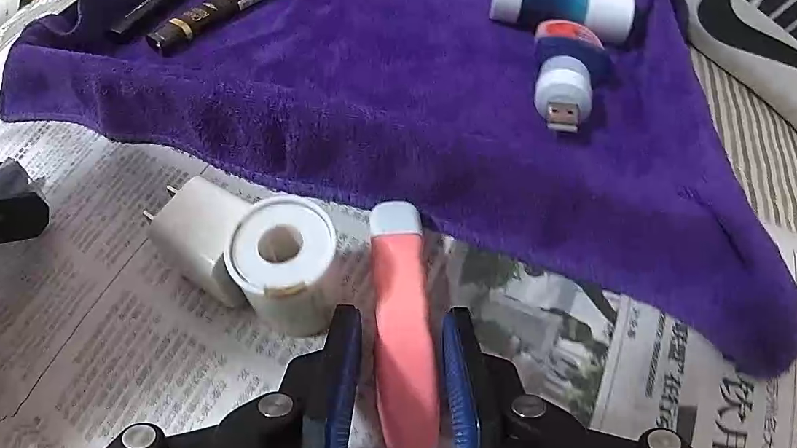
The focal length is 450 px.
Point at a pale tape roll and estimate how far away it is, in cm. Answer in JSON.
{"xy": [281, 251], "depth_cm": 11.8}
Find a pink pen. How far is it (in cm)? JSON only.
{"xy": [406, 363], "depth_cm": 11.0}
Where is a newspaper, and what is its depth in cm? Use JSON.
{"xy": [79, 336], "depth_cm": 11.7}
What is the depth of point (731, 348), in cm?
11.5
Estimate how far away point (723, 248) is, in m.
0.11
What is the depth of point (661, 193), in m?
0.11
